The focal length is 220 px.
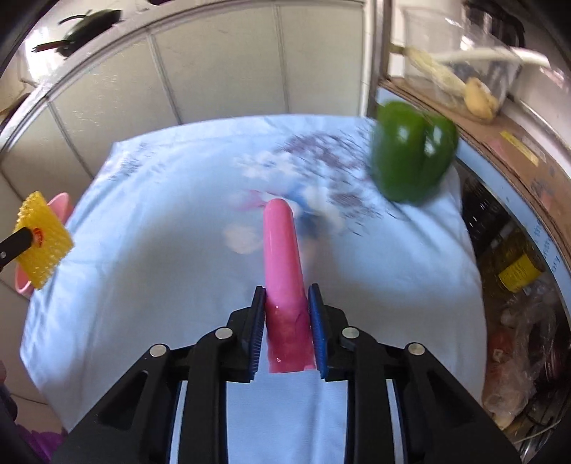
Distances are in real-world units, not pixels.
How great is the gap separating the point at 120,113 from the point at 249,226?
683 mm

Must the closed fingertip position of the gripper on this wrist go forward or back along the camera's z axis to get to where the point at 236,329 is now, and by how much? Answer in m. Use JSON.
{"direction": "back", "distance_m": 0.049}

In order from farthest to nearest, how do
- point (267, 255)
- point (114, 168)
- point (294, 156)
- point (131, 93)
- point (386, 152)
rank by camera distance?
point (131, 93) > point (114, 168) > point (294, 156) > point (386, 152) > point (267, 255)

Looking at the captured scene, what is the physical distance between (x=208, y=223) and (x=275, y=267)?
96mm

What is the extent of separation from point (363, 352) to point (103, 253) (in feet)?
0.836

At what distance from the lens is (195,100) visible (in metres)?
0.572

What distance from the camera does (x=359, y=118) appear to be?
242mm

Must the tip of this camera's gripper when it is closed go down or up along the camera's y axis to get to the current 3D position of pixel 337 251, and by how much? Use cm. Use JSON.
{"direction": "up", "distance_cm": 2.6}

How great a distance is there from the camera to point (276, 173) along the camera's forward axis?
21.3 centimetres

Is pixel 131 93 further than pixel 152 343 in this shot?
Yes

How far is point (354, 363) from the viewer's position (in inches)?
2.38

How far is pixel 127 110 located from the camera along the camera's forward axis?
0.472 m

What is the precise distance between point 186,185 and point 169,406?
0.215 m

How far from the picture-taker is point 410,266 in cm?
14.7

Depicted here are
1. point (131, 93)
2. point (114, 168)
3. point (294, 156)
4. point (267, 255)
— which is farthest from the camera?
point (131, 93)

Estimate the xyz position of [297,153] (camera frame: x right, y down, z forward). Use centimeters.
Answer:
(1.2, -9.0, 22.5)

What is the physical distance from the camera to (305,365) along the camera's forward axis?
3.60 inches

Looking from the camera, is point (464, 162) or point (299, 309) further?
point (464, 162)

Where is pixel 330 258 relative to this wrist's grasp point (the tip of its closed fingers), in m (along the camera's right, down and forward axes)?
(0.031, -0.021, 0.030)

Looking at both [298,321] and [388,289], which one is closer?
[298,321]

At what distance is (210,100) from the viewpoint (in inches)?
23.48

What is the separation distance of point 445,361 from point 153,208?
11.59 inches

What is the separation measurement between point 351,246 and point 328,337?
10.1cm

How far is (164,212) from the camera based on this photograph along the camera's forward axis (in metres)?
0.200

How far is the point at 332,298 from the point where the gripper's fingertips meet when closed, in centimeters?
3.3

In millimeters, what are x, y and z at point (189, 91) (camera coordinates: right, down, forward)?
(-309, -463, 537)

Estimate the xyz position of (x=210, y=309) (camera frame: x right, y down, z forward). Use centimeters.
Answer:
(-5.4, 5.2, 14.3)
